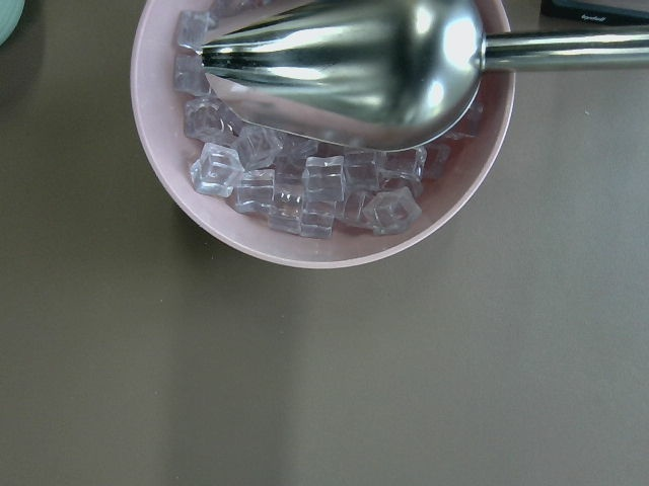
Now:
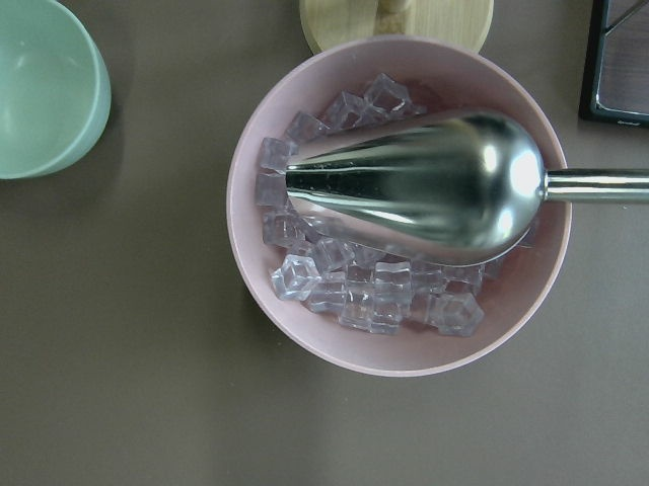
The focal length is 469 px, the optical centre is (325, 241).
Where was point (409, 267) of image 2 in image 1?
[342, 161]
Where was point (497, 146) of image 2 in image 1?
[431, 6]
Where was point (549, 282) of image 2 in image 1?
[487, 167]
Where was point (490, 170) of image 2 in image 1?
[421, 33]
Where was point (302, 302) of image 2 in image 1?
[226, 199]
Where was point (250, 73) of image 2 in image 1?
out of view
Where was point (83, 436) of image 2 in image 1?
[6, 355]
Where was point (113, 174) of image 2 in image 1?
[32, 72]
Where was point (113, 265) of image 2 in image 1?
[34, 172]
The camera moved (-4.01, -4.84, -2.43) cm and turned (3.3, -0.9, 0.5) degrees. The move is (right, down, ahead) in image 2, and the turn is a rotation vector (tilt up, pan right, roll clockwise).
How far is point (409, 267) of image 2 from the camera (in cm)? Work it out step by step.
In image 1: (342, 161)
Lens distortion: small
Corrected for the turn = (342, 161) rotated by (-3.3, 0.9, -0.5) degrees = (349, 188)
Disparity in y = 188 - 267 = -79 px
Pixels from centre = 188 - 241 = -53 px
Depth = (focal length × move down - pixels from centre × move ahead) / disparity = (469 × (-4.84) - (-53) × (-2.43)) / (-79) = (-2269.96 - 128.79) / (-79) = -2398.75 / (-79) = 30.4 cm
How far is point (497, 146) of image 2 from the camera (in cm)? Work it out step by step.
In image 1: (431, 6)
Lens distortion: small
Corrected for the turn = (431, 6) rotated by (-3.3, 0.9, -0.5) degrees = (434, 37)
Disparity in y = 37 - 146 = -109 px
Pixels from centre = 37 - 241 = -204 px
Depth = (focal length × move down - pixels from centre × move ahead) / disparity = (469 × (-4.84) - (-204) × (-2.43)) / (-109) = (-2269.96 - 495.72) / (-109) = -2765.68 / (-109) = 25.4 cm
